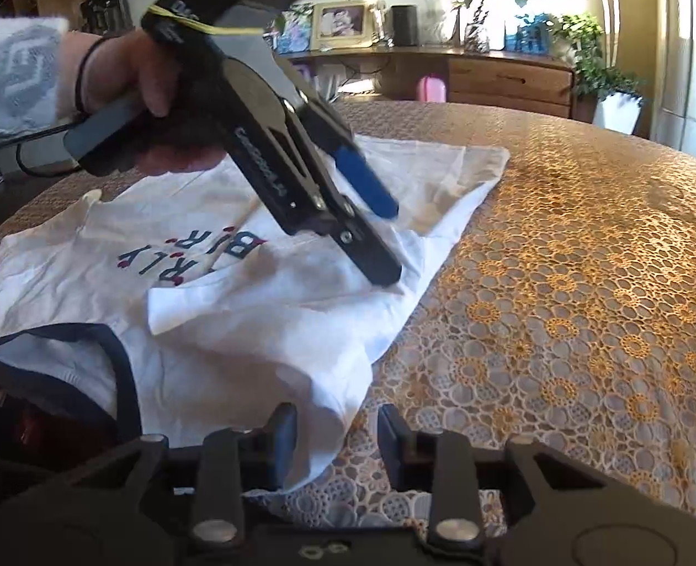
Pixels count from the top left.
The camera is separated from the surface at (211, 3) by 146 millimeters.
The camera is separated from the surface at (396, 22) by 1564 millimeters.
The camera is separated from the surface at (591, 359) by 189 millimeters.
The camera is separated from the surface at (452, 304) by 236 millimeters.
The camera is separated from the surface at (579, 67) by 1244 millimeters.
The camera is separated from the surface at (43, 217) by 458 millimeters.
